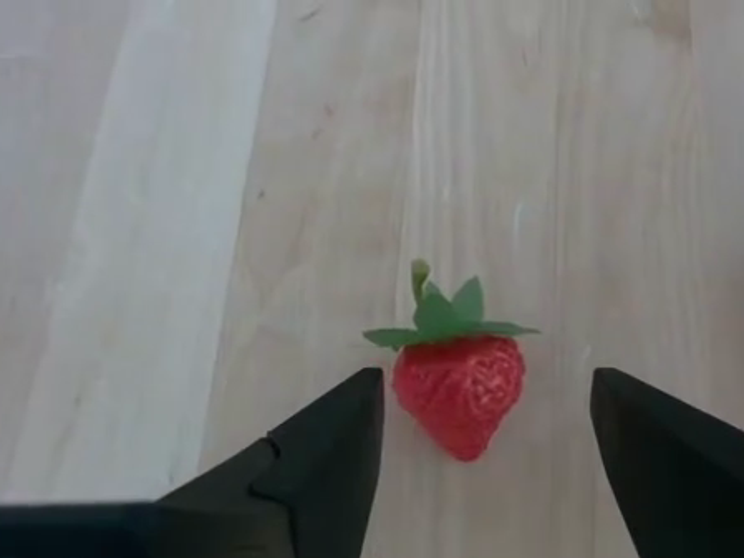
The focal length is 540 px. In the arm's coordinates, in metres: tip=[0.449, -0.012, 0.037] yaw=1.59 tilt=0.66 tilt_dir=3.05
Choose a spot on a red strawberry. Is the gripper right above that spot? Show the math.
Red strawberry: pixel (461, 378)
Going straight down, the gripper lands at: (484, 403)
Offset right in the picture ≈ -0.005 m
Offset up in the picture ≈ 0.005 m
Picture right, in the arm's axes = (cos(yaw), sin(yaw)) = (cos(1.59), sin(1.59)) = (-0.019, 1.000)
Picture up, in the arm's axes = (-sin(yaw), cos(yaw)) = (-1.000, -0.019)
Move = offset right * picture right + offset up * picture up = -0.005 * (-0.019, 1.000) + 0.005 * (-1.000, -0.019) = (-0.005, -0.005) m
Goal = tip + move = (0.449, -0.012) + (-0.005, -0.005) = (0.444, -0.017) m
Length of the move = sqrt((-0.005)^2 + (-0.005)^2) = 0.007 m
Lined up (within 0.02 m)? 0.007 < 0.02, so yes
